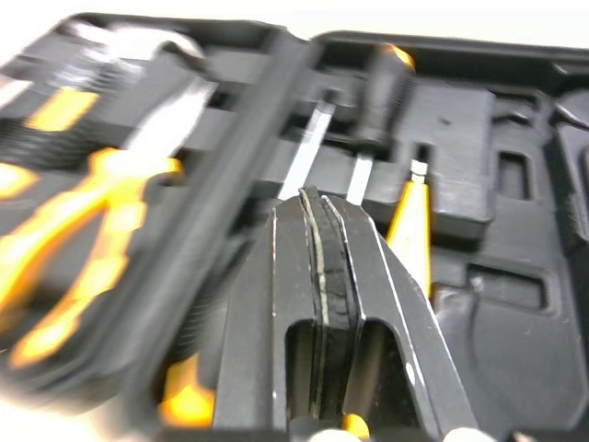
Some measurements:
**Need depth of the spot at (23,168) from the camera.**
16.6 cm

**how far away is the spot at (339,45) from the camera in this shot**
20.9 cm

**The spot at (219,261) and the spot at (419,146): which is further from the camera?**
the spot at (419,146)

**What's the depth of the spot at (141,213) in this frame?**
14.5 cm

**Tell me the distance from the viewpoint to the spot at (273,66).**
19.9 cm

